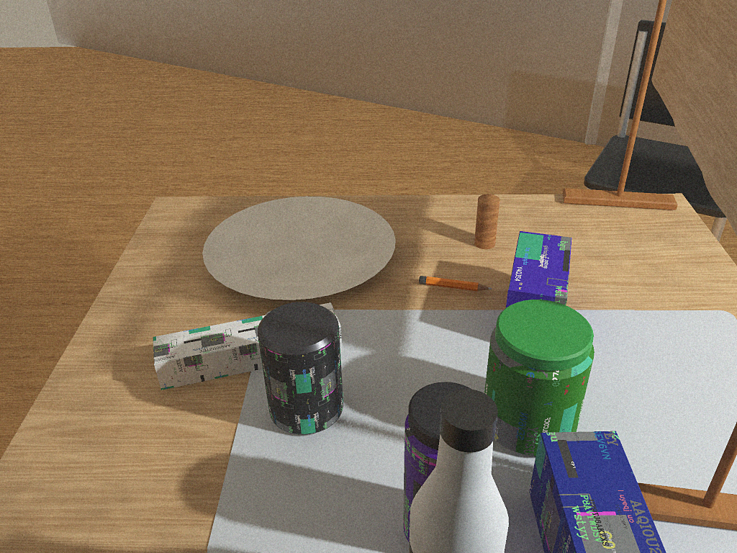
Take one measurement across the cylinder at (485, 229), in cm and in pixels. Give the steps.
True span: about 7.4 cm
Edges: (484, 249), (489, 194)
Apparent span = sqrt((489 - 484)^2 + (249 - 194)^2) = 55 px
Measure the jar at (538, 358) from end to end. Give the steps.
True span: about 14.1 cm
Edges: (517, 452), (552, 301)
Apparent span = sqrt((552 - 517)^2 + (452 - 301)^2) = 155 px
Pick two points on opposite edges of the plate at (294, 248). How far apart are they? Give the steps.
True span: about 25.4 cm
Edges: (203, 256), (395, 240)
Apparent span = sqrt((395 - 203)^2 + (256 - 240)^2) = 193 px
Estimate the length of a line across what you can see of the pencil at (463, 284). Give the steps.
True span: about 9.0 cm
Edges: (419, 279), (491, 288)
Apparent span = sqrt((491 - 419)^2 + (288 - 279)^2) = 73 px
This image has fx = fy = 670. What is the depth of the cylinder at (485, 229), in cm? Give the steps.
Depth = focal length * true span / apparent span = 670 * 7.4 / 55 = 90.1 cm
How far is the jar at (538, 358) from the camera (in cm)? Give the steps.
Depth = focal length * true span / apparent span = 670 * 14.1 / 155 = 60.9 cm
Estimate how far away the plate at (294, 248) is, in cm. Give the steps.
Depth = focal length * true span / apparent span = 670 * 25.4 / 193 = 88.2 cm
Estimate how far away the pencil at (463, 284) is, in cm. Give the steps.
Depth = focal length * true span / apparent span = 670 * 9.0 / 73 = 82.6 cm
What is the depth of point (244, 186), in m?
3.088
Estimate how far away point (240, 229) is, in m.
0.936
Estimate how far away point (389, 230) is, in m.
0.916
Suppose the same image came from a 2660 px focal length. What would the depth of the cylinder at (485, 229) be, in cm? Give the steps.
Depth = focal length * true span / apparent span = 2660 * 7.4 / 55 = 357.9 cm
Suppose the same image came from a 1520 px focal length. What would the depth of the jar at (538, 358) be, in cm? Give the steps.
Depth = focal length * true span / apparent span = 1520 * 14.1 / 155 = 138.3 cm
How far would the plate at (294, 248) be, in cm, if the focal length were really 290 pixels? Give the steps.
Depth = focal length * true span / apparent span = 290 * 25.4 / 193 = 38.2 cm
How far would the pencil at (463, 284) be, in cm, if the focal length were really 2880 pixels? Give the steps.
Depth = focal length * true span / apparent span = 2880 * 9.0 / 73 = 355.1 cm
